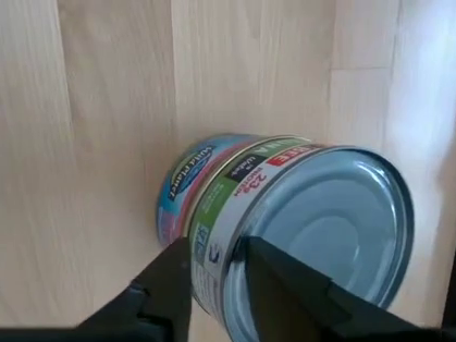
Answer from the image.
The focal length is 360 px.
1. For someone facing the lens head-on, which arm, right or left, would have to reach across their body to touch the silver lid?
Right.
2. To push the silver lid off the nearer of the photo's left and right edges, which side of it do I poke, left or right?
Left.
